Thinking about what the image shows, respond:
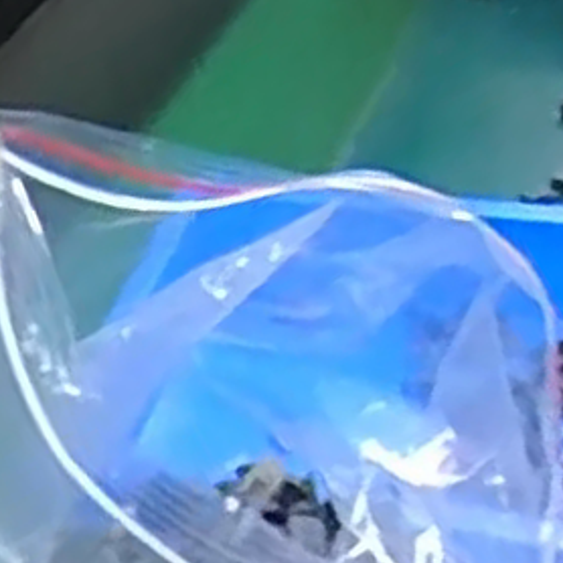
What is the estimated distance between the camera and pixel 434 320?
39.2 centimetres

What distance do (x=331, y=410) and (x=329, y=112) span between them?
52.7cm

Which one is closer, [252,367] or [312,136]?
[252,367]

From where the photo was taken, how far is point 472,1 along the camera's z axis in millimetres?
1000

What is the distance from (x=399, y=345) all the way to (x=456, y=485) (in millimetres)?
42

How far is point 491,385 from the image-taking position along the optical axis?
0.392m

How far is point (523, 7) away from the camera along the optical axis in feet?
3.260

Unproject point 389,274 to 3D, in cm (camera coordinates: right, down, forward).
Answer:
(3.0, -0.2, 39.5)

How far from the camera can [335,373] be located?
42.6 centimetres

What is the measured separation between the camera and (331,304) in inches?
16.21

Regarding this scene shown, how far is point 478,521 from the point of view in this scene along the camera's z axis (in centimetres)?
40.6

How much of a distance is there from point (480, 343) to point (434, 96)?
540mm

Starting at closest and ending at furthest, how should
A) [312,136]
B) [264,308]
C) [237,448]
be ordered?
[264,308], [237,448], [312,136]

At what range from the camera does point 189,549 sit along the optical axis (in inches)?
17.25

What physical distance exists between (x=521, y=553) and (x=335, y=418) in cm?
7.0

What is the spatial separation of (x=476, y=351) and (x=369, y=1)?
684 mm

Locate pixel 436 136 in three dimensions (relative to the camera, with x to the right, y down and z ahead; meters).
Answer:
(0.098, -0.092, 0.885)

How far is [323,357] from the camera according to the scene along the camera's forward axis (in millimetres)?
426

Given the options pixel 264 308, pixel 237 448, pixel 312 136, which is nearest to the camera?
pixel 264 308

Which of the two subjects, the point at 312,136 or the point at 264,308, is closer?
the point at 264,308

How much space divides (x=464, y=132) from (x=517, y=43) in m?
0.115

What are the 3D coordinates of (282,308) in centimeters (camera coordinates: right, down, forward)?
(0.0, 0.8, 42.3)

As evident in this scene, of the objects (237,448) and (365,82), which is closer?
(237,448)
